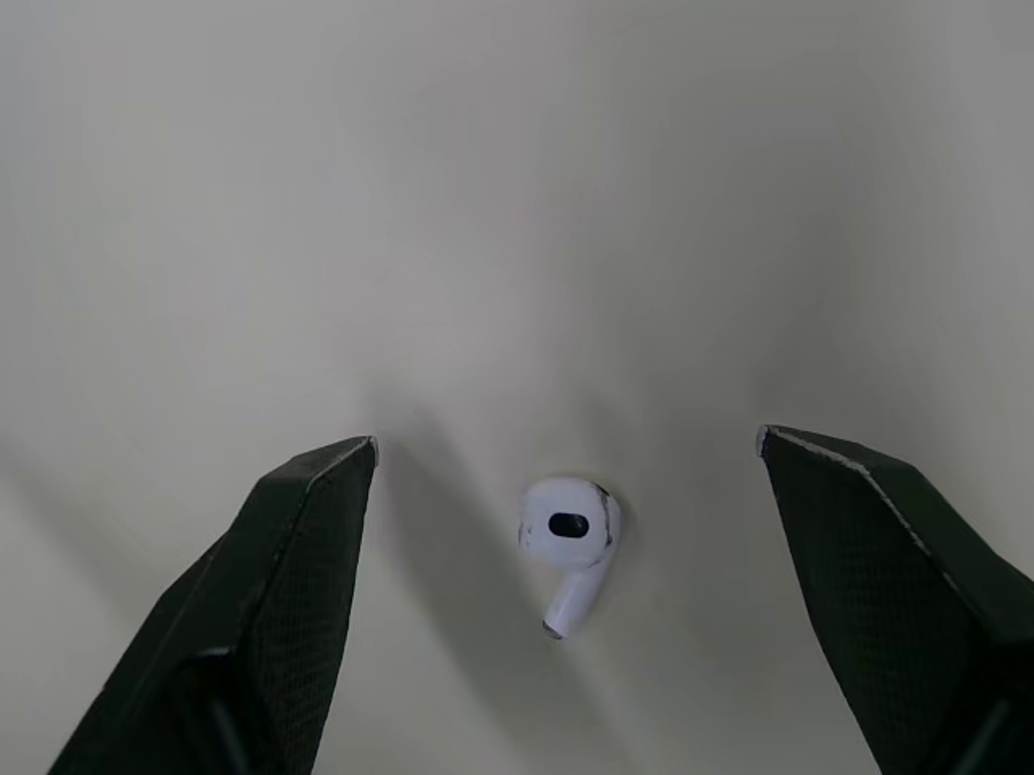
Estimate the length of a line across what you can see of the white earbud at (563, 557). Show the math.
Physical span ~ 1.5 cm
Edges: (528, 554), (610, 563)
Apparent span = sqrt((610 - 528)**2 + (563 - 554)**2) = 82 px
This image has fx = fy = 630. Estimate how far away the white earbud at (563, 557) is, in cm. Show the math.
Depth = focal length * physical span / apparent span = 630 * 1.5 / 82 = 11.5 cm
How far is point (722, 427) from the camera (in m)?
0.10
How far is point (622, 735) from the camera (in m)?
0.12
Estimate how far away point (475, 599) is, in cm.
11.6
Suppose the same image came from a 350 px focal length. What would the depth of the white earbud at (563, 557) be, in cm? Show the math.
Depth = focal length * physical span / apparent span = 350 * 1.5 / 82 = 6.4 cm
